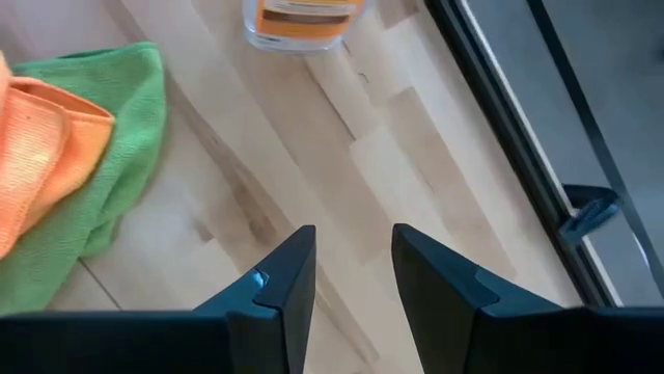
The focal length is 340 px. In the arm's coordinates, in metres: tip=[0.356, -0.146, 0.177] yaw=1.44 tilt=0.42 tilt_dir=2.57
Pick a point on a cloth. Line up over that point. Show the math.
Cloth: at (56, 126)
Spot straight below the gripper: (301, 211)
Error right in the picture ≈ -0.158 m
Error up in the picture ≈ 0.056 m
Picture right, in the arm's axes = (cos(yaw), sin(yaw)) = (cos(1.44), sin(1.44)) = (0.130, 0.991)
Picture up, in the arm's axes = (-sin(yaw), cos(yaw)) = (-0.991, 0.130)
Move = error right * picture right + error up * picture up = -0.158 * (0.130, 0.991) + 0.056 * (-0.991, 0.130) = (-0.076, -0.149) m
Target = tip + move = (0.356, -0.146) + (-0.076, -0.149) = (0.280, -0.295) m
Length of the move = sqrt((-0.076)^2 + (-0.149)^2) = 0.167 m
Lined up before the move (within 0.02 m)? 0.167 >= 0.02, so no
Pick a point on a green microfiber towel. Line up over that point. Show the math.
Green microfiber towel: at (114, 77)
Spot straight below the gripper: (301, 211)
Error right in the picture ≈ -0.139 m
Error up in the picture ≈ 0.099 m
Picture right, in the arm's axes = (cos(yaw), sin(yaw)) = (cos(1.44), sin(1.44)) = (0.130, 0.991)
Picture up, in the arm's axes = (-sin(yaw), cos(yaw)) = (-0.991, 0.130)
Move = error right * picture right + error up * picture up = -0.139 * (0.130, 0.991) + 0.099 * (-0.991, 0.130) = (-0.116, -0.125) m
Target = tip + move = (0.356, -0.146) + (-0.116, -0.125) = (0.240, -0.271) m
Length of the move = sqrt((-0.116)^2 + (-0.125)^2) = 0.171 m
Lined up before the move (within 0.02 m)? 0.171 >= 0.02, so no
